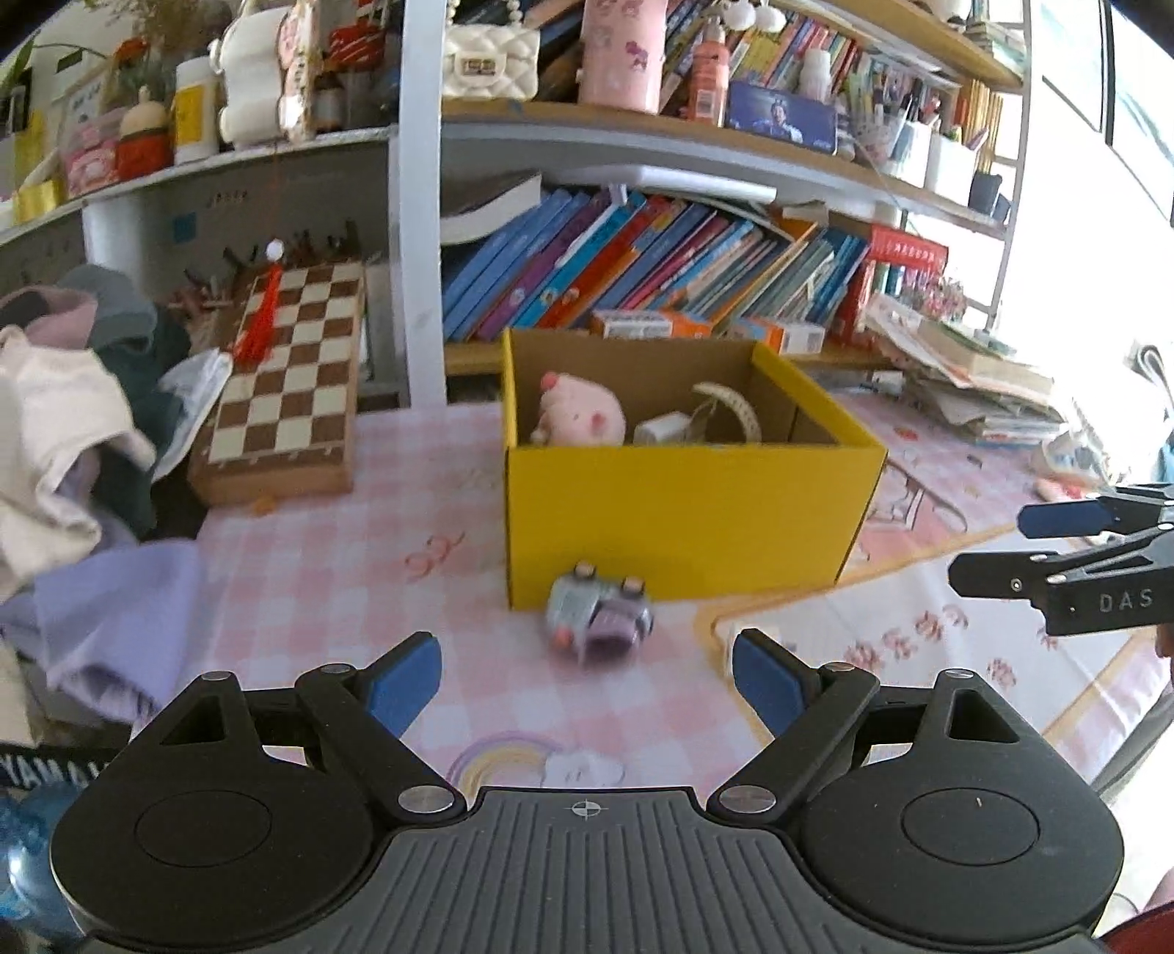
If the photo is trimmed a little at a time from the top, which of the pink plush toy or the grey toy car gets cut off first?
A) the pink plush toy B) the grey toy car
A
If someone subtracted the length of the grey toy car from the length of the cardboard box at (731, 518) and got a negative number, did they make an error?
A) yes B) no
A
